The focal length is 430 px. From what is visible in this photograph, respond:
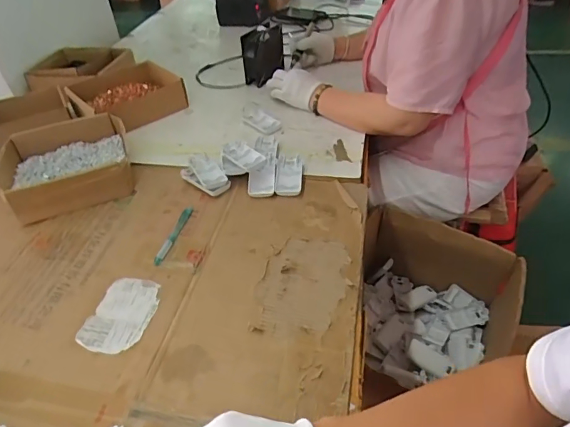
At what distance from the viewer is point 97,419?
46.7 cm

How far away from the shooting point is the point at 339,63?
1045 mm

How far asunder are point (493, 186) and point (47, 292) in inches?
32.00

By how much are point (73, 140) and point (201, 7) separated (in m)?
0.756

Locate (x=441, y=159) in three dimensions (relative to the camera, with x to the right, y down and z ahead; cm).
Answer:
(30.1, -10.5, 84.0)

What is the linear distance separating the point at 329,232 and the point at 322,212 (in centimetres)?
4.5

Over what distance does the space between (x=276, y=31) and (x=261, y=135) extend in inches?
12.56

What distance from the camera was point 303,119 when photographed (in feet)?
2.958

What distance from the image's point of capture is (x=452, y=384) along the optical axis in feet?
1.325

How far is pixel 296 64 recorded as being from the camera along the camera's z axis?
1.017m

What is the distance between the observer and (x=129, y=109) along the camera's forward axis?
93.3 cm

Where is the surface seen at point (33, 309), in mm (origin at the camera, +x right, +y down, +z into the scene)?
(-340, 130, 582)

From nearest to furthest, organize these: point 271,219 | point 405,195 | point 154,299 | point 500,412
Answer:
point 500,412
point 154,299
point 271,219
point 405,195

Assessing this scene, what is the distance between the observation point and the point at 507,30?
74.2 cm

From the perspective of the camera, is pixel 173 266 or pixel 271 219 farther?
pixel 271 219

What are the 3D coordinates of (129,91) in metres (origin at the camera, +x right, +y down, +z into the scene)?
(-0.341, -0.267, 0.953)

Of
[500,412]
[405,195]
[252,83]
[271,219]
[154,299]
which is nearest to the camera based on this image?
[500,412]

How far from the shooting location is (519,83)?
820 millimetres

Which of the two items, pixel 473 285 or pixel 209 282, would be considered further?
pixel 473 285

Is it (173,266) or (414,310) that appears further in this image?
(414,310)

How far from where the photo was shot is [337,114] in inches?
33.62

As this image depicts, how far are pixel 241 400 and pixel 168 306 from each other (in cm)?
16.8

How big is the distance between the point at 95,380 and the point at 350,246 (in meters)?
0.380
